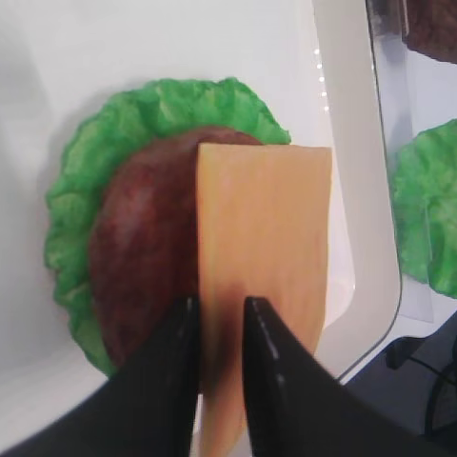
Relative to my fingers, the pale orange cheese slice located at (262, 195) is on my right.
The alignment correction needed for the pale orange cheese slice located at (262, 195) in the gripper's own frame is 11 millimeters right and 25 millimeters up.
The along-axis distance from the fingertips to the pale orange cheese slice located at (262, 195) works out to 21 millimeters.
